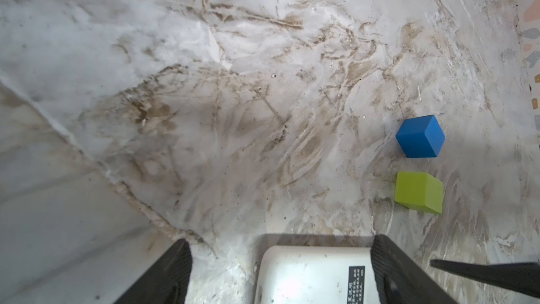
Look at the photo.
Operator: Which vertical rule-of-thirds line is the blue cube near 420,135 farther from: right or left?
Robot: left
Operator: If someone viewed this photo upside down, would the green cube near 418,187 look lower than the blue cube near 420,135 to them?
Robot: no
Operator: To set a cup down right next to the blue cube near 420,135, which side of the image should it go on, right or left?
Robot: right
